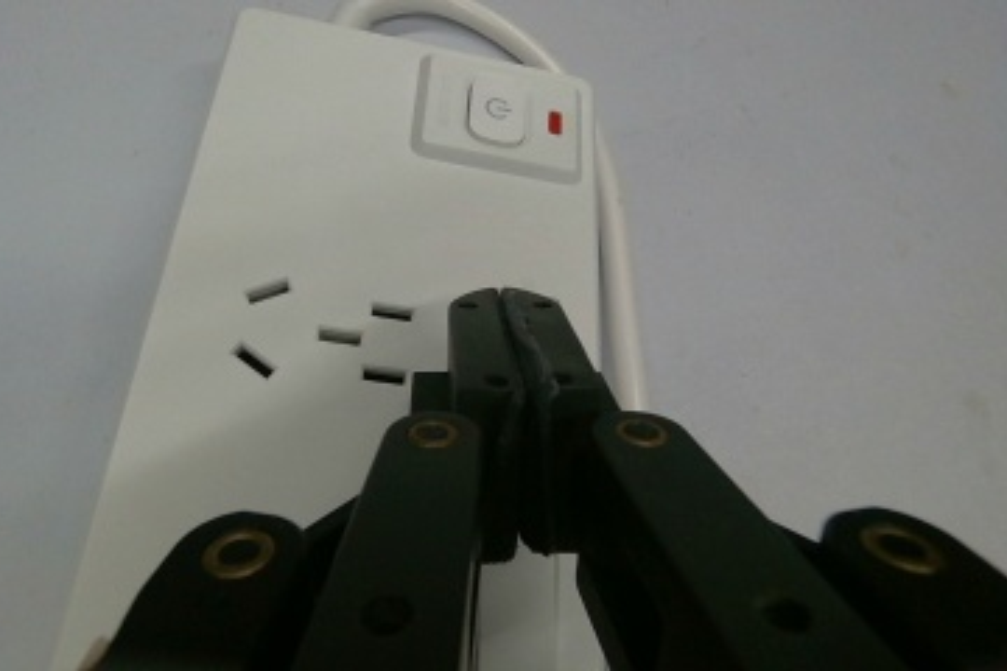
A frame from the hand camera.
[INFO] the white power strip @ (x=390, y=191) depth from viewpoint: 12.5 cm
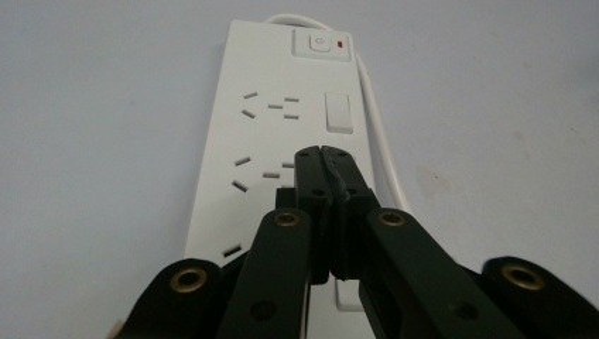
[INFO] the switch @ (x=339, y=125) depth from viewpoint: 16.6 cm
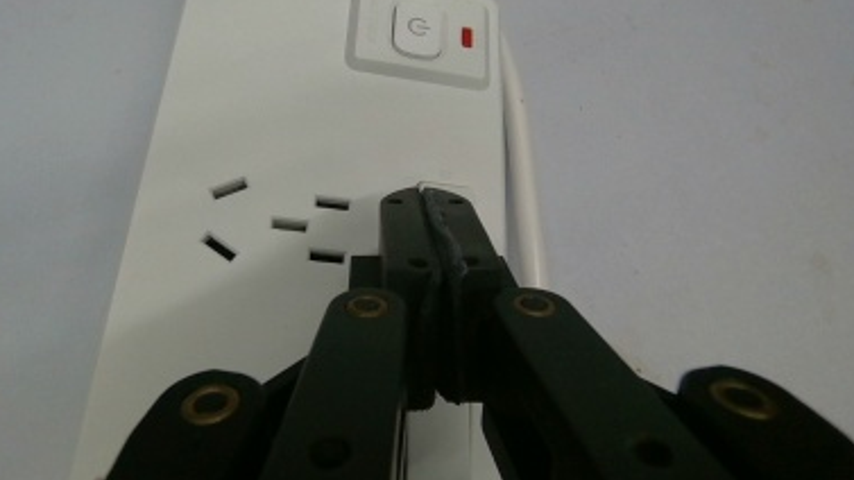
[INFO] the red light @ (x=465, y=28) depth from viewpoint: 13.3 cm
